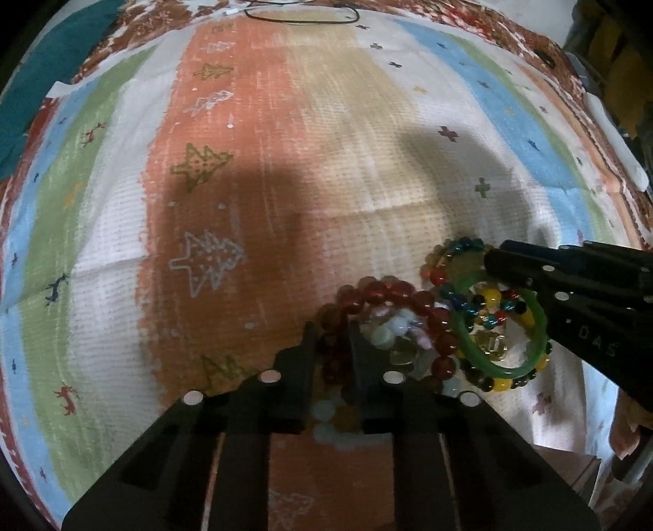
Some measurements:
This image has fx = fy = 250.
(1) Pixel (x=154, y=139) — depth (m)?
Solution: 0.136 m
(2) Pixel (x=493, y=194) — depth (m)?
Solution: 0.157 m
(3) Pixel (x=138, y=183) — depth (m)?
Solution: 0.125 m
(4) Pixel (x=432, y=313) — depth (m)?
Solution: 0.120 m
